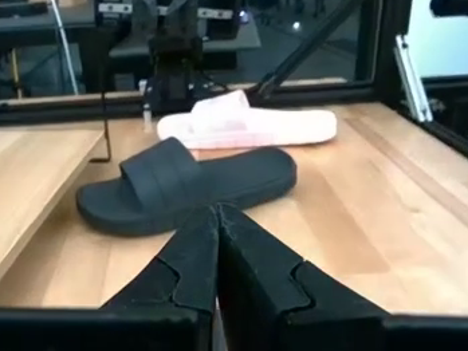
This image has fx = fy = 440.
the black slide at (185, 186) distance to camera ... 41.7 cm
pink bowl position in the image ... Not in frame
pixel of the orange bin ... Can't see any orange bin
